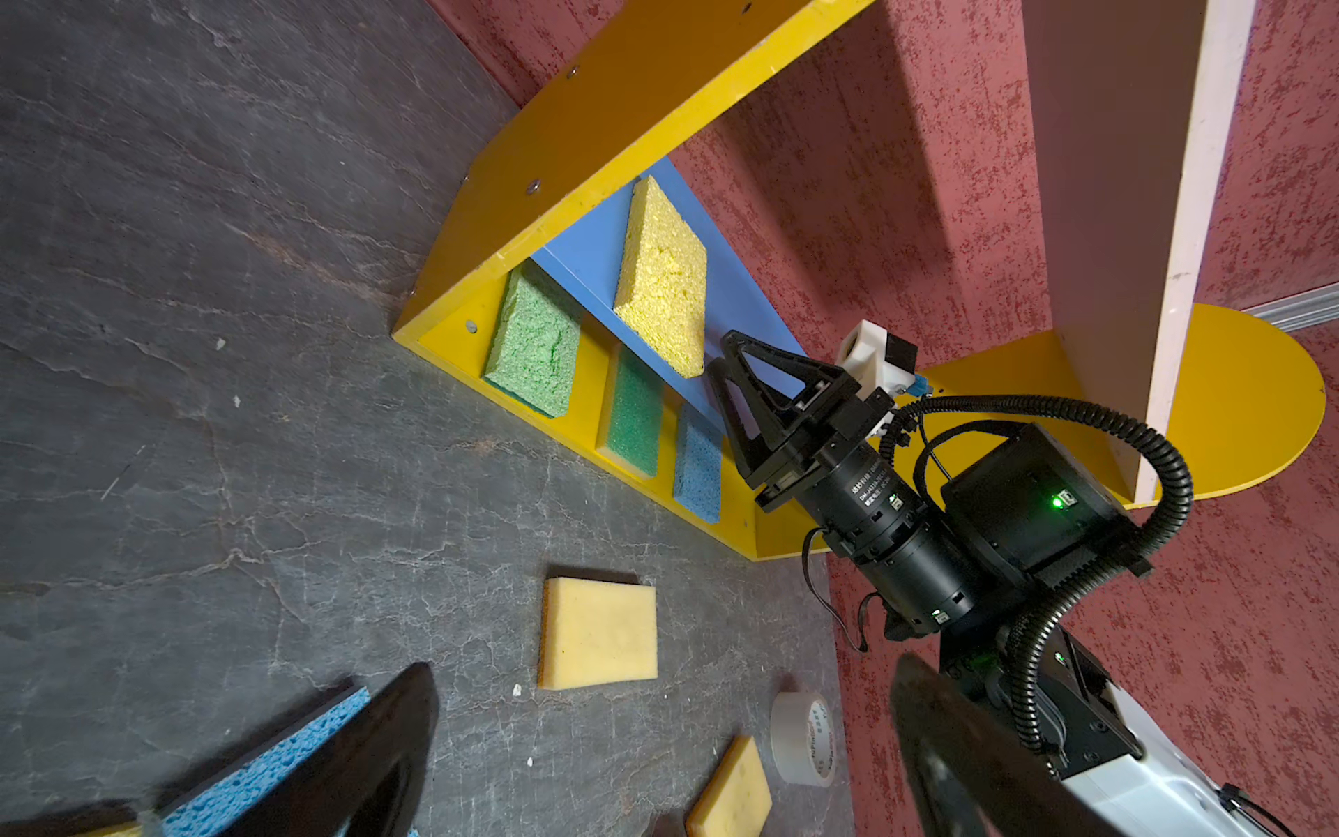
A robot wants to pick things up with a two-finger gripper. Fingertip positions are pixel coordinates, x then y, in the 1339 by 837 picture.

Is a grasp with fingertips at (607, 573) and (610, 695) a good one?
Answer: Yes

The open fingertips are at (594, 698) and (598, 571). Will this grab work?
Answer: Yes

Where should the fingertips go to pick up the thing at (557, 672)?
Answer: [[595, 698], [598, 571]]

